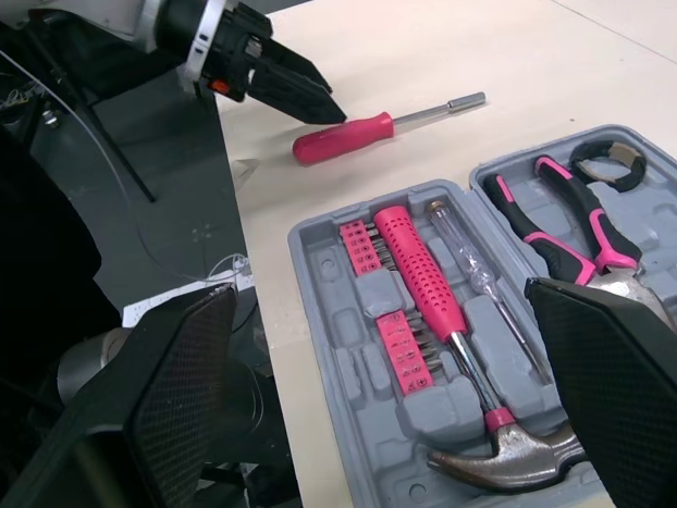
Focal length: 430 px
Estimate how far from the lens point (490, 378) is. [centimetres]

about 20.7 centimetres

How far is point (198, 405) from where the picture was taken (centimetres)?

about 7.6 centimetres

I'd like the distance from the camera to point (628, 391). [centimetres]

about 6.6 centimetres

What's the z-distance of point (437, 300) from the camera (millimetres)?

about 238 millimetres

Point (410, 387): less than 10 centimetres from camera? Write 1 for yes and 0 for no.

0

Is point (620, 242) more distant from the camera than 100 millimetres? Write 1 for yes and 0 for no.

1

